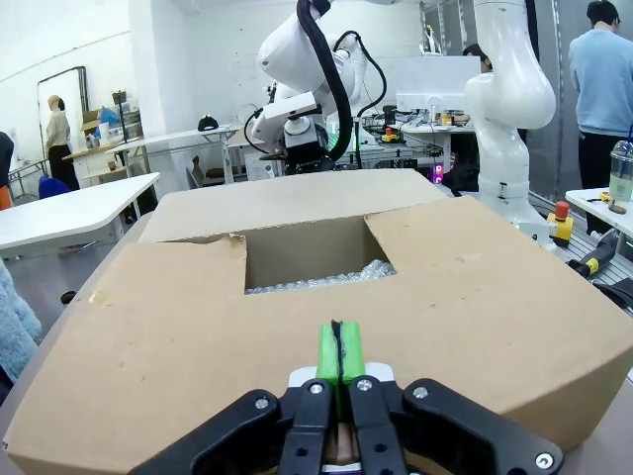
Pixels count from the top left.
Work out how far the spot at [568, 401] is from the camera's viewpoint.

About 0.4 ft

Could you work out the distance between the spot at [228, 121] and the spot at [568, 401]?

About 17.4 ft

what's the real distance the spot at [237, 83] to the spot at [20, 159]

About 13.2 ft

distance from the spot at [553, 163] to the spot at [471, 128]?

About 5.6 ft

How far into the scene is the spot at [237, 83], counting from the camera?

About 15.5 ft

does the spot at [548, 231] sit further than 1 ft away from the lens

Yes

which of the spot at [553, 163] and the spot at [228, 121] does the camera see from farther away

The spot at [228, 121]

